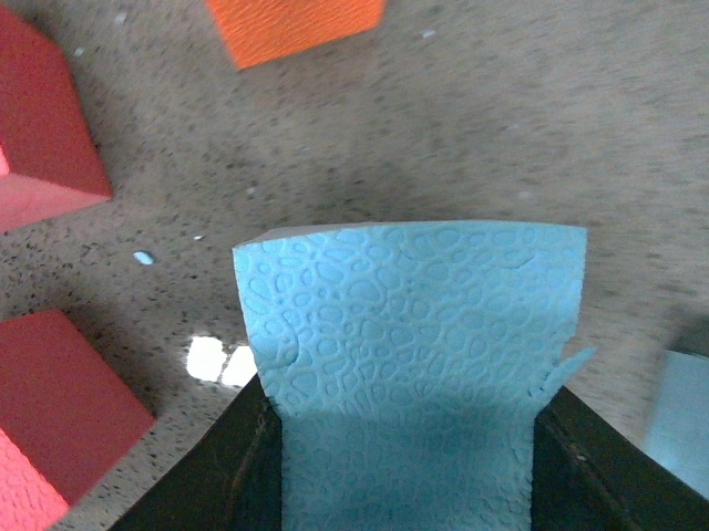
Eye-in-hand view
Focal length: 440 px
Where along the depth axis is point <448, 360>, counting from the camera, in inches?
2.9 in.
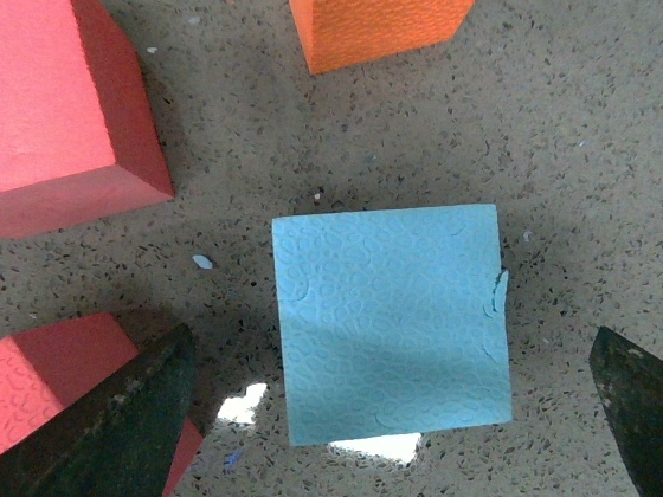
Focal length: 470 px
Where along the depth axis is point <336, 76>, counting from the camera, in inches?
7.1 in.
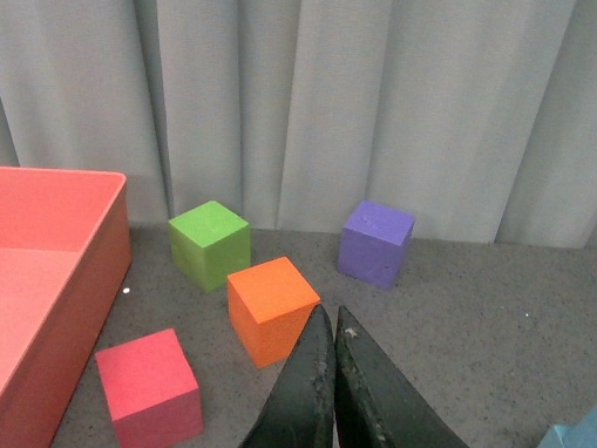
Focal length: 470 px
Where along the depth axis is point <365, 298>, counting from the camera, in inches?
19.3 in.
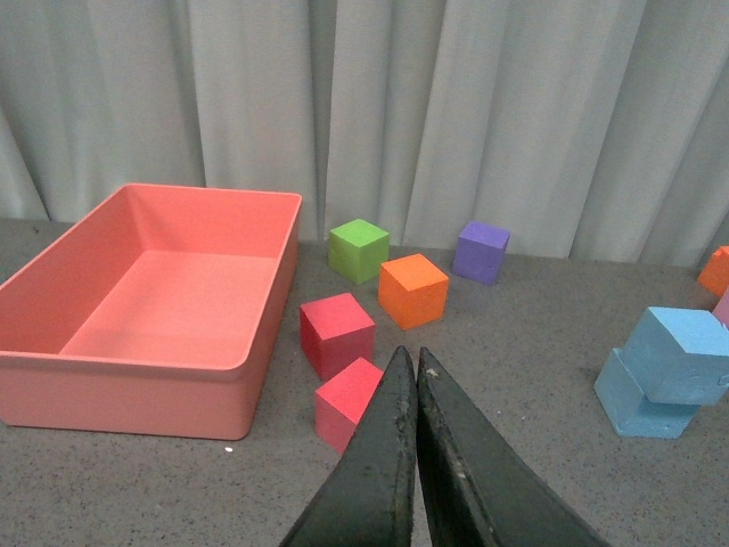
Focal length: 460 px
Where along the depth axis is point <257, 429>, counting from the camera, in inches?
16.4 in.
